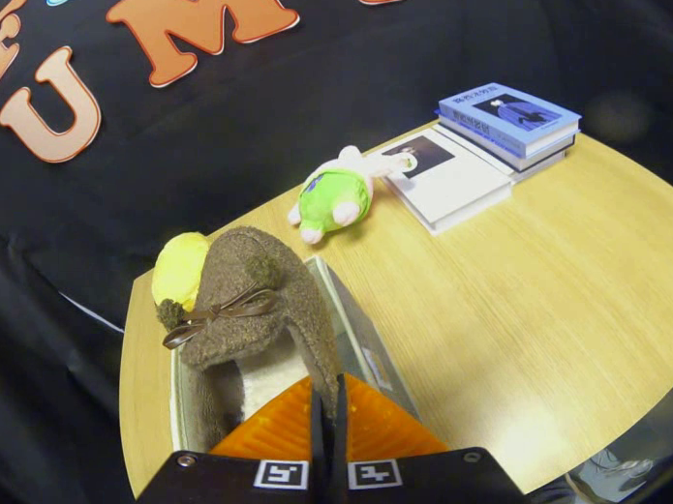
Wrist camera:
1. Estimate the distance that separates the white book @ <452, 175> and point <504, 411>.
Roughly 420 mm
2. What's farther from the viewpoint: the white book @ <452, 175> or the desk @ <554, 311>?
The white book
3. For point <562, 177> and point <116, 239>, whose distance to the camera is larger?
Point <116, 239>
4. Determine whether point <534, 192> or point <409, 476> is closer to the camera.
Point <409, 476>
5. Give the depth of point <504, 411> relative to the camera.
Roughly 270 mm
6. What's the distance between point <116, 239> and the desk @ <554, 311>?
Roughly 1015 mm
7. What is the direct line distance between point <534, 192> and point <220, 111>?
Roughly 667 mm
